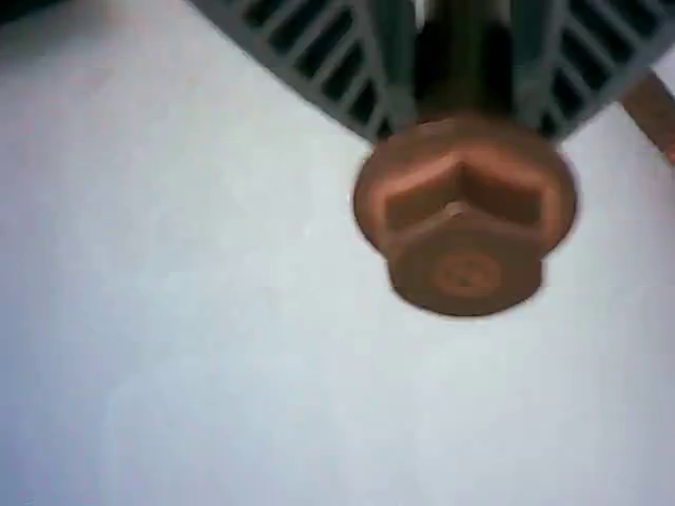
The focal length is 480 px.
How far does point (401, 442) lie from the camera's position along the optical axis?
22.6cm

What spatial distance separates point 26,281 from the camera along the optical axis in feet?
0.799

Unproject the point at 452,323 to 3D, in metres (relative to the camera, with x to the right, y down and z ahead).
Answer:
(0.055, 0.033, 0.227)

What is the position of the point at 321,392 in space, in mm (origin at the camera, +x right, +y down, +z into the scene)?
(-8, 67, 230)

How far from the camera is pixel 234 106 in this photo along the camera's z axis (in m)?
0.235

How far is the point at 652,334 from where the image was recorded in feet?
0.718

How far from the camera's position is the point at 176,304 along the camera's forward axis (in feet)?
0.778

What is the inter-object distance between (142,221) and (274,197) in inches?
2.68

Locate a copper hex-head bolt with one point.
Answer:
(465, 227)

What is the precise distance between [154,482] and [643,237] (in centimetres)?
26.0

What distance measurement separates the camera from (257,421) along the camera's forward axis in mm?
231

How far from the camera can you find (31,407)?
239 millimetres

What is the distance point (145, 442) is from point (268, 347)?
77 millimetres

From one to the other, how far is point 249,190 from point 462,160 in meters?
0.184

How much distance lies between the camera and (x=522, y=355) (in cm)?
22.3
